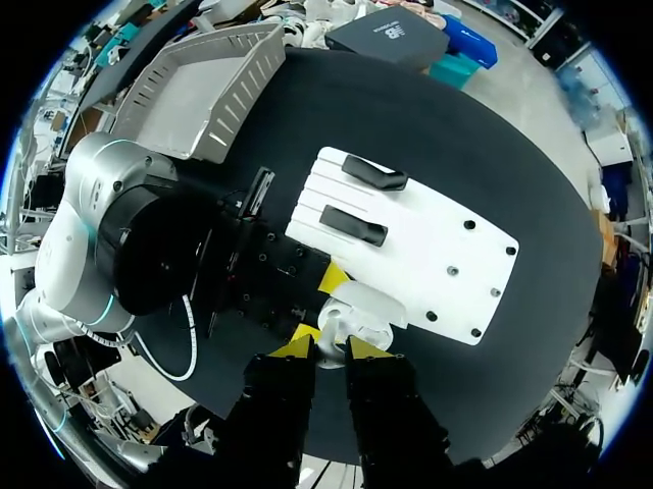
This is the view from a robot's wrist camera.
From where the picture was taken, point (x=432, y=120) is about 22.5 centimetres away.
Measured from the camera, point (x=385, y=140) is 23.5 centimetres away.
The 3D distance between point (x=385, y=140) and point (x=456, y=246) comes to 15.7 centimetres.
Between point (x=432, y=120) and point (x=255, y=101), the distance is 25.5 centimetres.
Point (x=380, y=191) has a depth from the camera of 23.3 centimetres.
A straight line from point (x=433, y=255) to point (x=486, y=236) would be 8.2 centimetres long.
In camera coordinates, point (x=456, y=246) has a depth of 22.8 centimetres.
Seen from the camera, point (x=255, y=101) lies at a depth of 24.6 centimetres.
